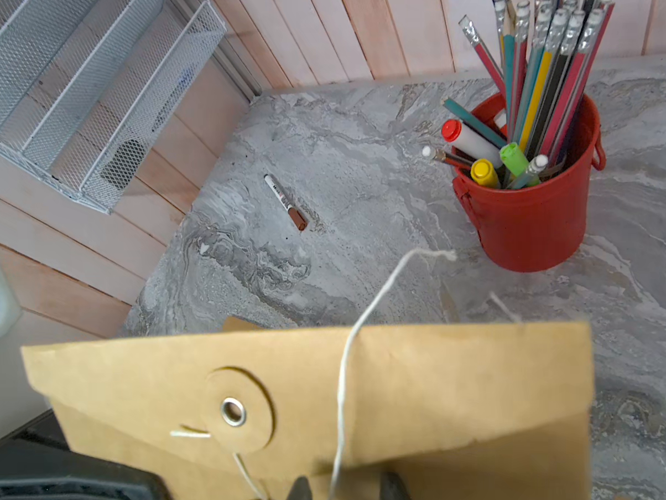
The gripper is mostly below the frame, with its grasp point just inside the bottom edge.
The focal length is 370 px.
(1) Can you see if the file bag at (472, 394) is left of the fingertips? Answer yes or no.
Solution: no
(2) Tell me the up/down offset of the file bag at (472, 394) relative to the end effector's line of sight in the wrist image. No need to be exact. Tell me briefly.
Solution: A correction of 3 cm up.
